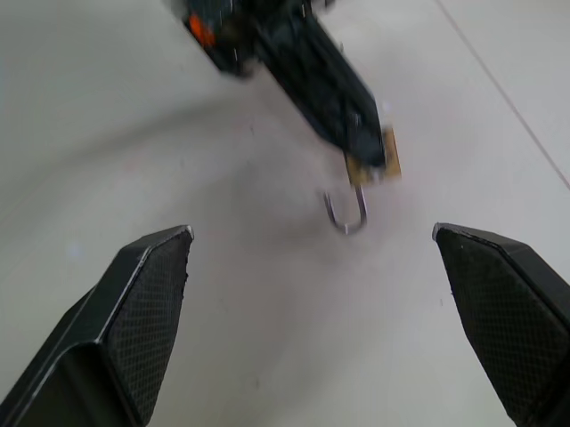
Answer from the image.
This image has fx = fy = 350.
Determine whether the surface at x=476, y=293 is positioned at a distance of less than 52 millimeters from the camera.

No

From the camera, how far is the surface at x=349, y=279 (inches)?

6.7 inches

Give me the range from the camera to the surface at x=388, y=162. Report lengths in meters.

0.161 meters

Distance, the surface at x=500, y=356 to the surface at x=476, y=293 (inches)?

0.6 inches

